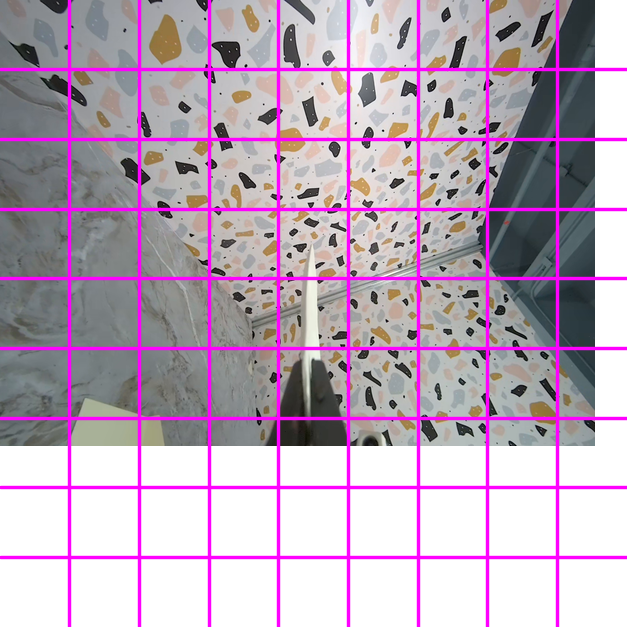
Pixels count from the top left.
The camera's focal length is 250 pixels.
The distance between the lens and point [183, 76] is 17.7 inches.
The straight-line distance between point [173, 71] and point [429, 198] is 28.3 inches.
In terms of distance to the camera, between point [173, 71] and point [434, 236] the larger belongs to point [434, 236].
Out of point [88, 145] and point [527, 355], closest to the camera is point [88, 145].
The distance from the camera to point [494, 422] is 25.5 inches.
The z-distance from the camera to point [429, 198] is 30.0 inches.
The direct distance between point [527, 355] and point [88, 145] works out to 47.9 inches.
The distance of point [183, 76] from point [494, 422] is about 42.8 inches.
